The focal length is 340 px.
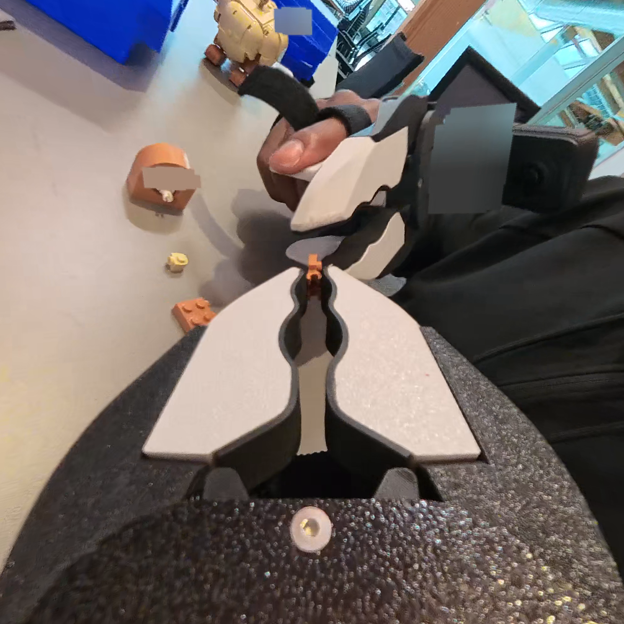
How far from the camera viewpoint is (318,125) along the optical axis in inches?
6.43

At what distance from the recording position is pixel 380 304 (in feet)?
0.340

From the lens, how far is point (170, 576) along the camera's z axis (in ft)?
0.151

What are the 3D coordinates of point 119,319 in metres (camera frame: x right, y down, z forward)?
(-0.087, 0.003, 0.154)

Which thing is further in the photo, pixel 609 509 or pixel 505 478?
pixel 609 509

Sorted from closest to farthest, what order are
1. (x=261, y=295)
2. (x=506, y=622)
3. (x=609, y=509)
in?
(x=506, y=622), (x=261, y=295), (x=609, y=509)

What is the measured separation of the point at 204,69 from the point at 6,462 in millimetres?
395

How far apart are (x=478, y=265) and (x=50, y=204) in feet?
1.166

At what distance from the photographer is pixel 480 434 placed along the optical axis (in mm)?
67

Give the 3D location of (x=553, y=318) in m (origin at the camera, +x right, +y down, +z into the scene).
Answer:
(0.175, 0.004, 0.242)

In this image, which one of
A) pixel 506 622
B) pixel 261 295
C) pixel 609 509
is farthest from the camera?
pixel 609 509

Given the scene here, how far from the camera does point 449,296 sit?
12.32 inches

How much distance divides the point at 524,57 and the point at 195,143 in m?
5.319

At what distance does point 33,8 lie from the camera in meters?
0.226

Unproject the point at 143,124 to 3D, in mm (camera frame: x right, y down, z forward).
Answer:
(-121, -136, 239)

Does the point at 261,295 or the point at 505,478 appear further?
the point at 261,295

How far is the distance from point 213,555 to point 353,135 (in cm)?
16.3

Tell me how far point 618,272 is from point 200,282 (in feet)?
0.969

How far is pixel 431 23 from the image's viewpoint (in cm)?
132.4

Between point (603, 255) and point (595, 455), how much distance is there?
164 mm

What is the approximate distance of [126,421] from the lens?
7.0 centimetres

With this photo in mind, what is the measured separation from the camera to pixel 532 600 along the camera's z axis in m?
0.044
